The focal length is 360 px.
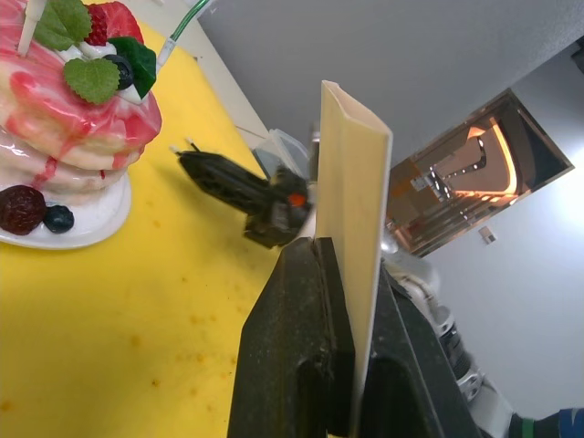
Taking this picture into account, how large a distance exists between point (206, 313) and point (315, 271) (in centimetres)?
18.0

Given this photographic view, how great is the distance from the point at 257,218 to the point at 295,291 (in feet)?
0.744

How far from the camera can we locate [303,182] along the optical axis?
281 mm

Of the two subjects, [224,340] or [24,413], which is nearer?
[24,413]

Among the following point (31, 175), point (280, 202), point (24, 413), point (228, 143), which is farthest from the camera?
point (228, 143)

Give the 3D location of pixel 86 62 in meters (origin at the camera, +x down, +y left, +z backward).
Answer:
(-0.063, 0.082, -0.144)

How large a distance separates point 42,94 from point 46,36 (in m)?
0.024

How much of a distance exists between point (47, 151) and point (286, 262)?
0.129 m

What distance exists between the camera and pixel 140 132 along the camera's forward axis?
0.174 m

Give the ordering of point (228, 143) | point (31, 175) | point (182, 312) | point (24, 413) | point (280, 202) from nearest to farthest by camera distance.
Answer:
point (24, 413) < point (31, 175) < point (182, 312) < point (280, 202) < point (228, 143)

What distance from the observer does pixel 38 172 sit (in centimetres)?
15.4

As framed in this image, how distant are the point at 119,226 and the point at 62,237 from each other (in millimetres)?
36

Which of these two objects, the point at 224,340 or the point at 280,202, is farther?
the point at 280,202

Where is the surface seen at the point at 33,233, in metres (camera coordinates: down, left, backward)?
(0.006, 0.113, -0.158)

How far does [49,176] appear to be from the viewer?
0.157 metres

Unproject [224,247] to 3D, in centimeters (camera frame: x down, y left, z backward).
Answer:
(2.3, 5.4, -29.8)

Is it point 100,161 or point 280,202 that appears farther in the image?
point 280,202

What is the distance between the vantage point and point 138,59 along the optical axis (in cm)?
16.3

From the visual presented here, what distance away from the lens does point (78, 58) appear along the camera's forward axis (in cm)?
14.3

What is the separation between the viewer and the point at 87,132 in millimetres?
148

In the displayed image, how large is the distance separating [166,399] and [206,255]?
0.375ft

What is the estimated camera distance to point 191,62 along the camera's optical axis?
1.689 ft

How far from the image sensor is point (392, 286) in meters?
0.069
